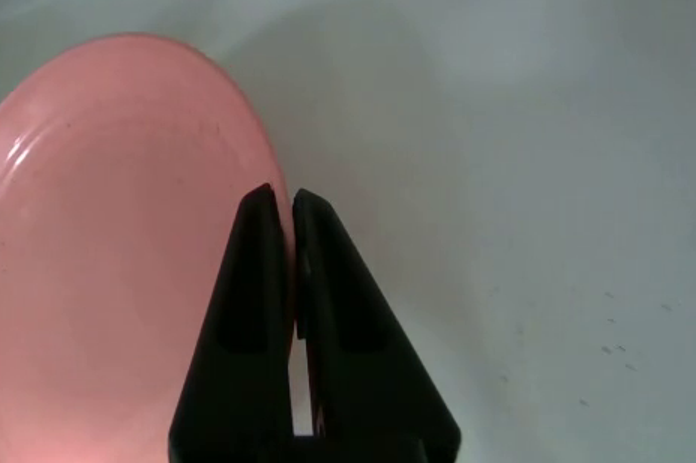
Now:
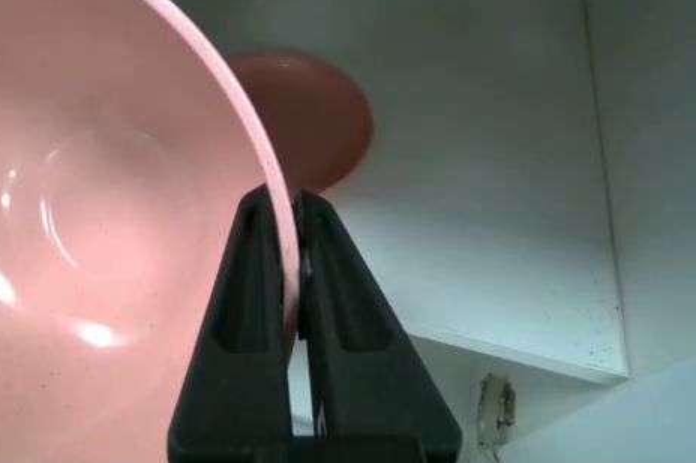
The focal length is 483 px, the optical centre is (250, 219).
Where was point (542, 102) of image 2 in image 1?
out of view
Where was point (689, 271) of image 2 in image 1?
out of view
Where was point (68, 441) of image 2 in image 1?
out of view
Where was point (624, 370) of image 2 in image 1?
out of view
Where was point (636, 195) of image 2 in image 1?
out of view
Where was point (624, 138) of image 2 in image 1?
out of view
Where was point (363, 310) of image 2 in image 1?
on the gripper
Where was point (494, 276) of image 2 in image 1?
out of view
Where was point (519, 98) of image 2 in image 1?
out of view
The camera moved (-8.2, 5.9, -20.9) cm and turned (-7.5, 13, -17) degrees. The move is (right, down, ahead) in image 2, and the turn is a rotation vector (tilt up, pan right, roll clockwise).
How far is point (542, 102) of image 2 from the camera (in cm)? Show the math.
In image 1: out of view, so can't triangulate
Depth ≈ 35.9 cm
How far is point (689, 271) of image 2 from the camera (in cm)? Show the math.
In image 1: out of view, so can't triangulate
Depth ≈ 22.8 cm
